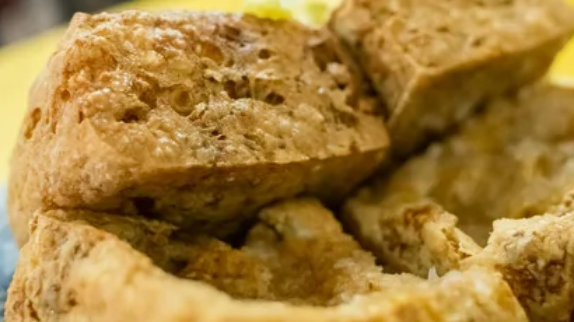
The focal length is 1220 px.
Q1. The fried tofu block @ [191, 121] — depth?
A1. Approximately 16.0 centimeters.

